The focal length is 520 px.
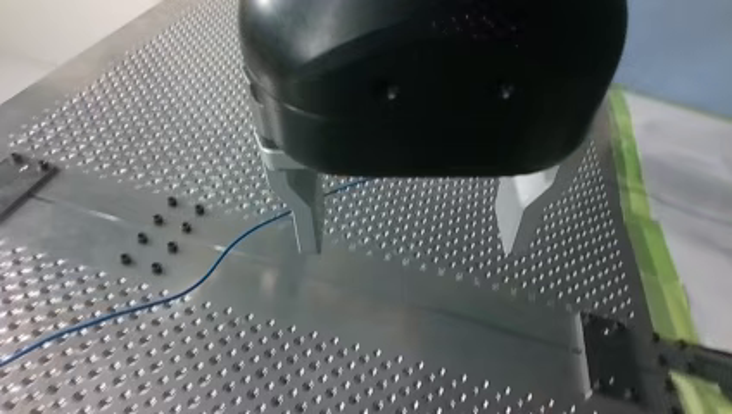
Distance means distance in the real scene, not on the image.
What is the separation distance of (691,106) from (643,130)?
31.6 cm

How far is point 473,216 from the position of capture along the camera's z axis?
2.118 ft

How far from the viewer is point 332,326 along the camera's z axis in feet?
1.58

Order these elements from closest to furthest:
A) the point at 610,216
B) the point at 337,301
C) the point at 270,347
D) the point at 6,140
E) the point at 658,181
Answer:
the point at 270,347 < the point at 337,301 < the point at 6,140 < the point at 610,216 < the point at 658,181

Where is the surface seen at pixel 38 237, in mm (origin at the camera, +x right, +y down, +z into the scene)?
(-313, 13, 494)

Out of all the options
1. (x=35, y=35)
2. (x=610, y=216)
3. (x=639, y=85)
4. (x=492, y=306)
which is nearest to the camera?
(x=492, y=306)

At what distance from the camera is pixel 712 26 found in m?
1.22

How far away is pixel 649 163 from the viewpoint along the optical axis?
2.746ft

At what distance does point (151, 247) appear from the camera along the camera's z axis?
51.1cm

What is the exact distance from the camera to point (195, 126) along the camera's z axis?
67.0 centimetres

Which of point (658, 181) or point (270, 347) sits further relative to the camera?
point (658, 181)

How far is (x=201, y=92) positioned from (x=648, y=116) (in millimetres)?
778

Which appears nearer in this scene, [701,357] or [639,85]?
[701,357]

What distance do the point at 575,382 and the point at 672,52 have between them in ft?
3.34

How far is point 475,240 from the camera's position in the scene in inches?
24.08

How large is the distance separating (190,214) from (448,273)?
0.28 meters

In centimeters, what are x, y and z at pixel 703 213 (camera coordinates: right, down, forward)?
(48.3, -1.5, 76.8)

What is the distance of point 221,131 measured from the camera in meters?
0.67

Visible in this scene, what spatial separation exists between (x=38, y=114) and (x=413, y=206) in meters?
0.46

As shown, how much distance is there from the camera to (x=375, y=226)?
597 mm

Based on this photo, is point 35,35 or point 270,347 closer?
point 270,347

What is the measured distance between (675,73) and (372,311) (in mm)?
1042

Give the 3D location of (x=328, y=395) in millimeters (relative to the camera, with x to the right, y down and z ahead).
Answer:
(-36, 144, 438)
